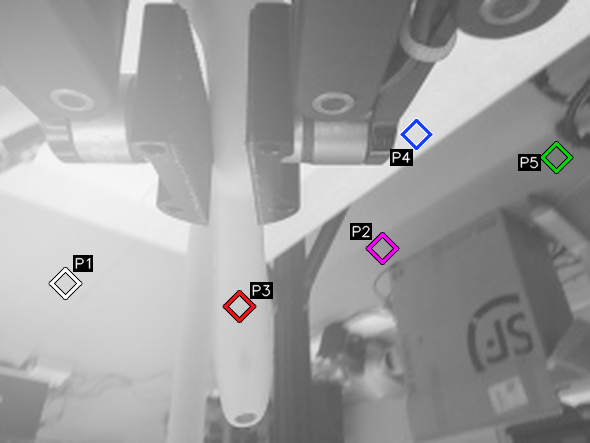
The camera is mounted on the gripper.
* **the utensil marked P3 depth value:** 0.12 m
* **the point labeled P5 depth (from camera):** 1.47 m
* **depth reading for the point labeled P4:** 0.51 m
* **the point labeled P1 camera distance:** 2.08 m
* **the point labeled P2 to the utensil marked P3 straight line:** 1.81 m
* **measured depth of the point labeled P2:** 1.90 m
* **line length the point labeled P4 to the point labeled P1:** 1.94 m
